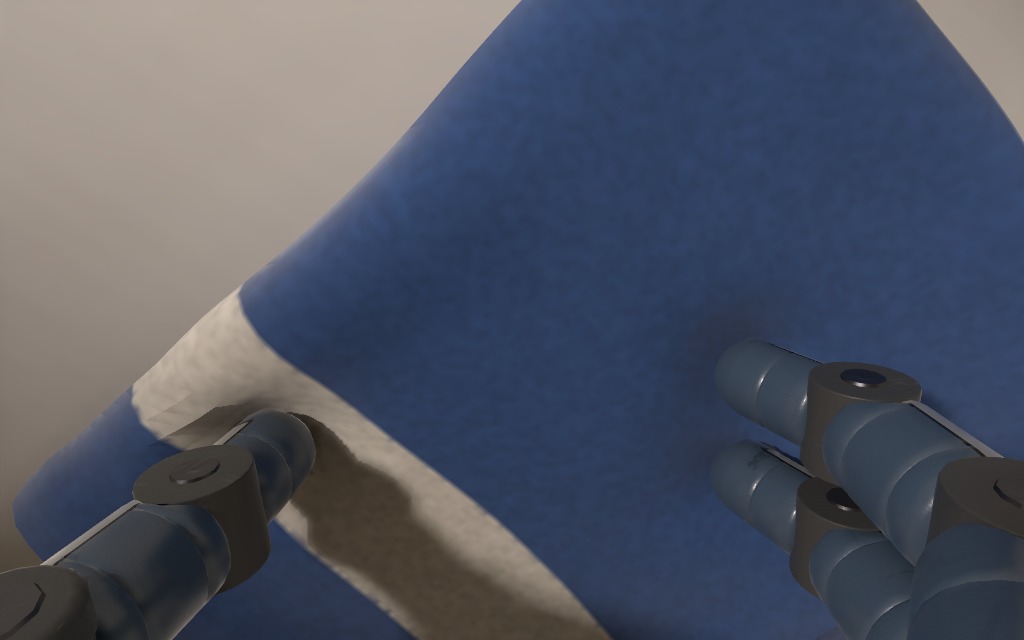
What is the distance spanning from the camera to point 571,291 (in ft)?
0.374

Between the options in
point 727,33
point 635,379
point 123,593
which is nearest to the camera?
point 123,593

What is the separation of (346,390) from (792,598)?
0.357ft

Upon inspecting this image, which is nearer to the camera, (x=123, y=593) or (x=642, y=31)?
(x=123, y=593)

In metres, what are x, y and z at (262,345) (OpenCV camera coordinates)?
(-0.048, 0.005, 0.114)

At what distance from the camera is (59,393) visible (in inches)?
5.55

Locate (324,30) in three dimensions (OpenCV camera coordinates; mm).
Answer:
(-37, -57, 118)

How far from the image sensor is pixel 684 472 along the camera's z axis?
130 mm

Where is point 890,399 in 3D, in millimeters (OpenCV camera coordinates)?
(57, 12, 91)

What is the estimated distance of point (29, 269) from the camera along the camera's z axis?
13.2 centimetres

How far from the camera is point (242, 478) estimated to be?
9.9 centimetres

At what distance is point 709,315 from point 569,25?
0.059 metres

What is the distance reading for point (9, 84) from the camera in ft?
0.394

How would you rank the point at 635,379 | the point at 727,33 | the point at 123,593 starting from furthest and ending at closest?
the point at 635,379 > the point at 727,33 > the point at 123,593

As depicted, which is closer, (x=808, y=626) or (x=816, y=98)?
(x=816, y=98)

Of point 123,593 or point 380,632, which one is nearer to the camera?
point 123,593

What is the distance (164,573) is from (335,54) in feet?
0.314

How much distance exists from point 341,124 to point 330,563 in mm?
95

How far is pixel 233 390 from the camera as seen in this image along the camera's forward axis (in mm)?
119

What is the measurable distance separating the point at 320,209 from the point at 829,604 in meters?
0.119

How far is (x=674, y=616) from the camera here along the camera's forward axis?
0.452ft

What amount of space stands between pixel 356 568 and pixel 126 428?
0.185ft

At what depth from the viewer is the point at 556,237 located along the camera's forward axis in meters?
0.110
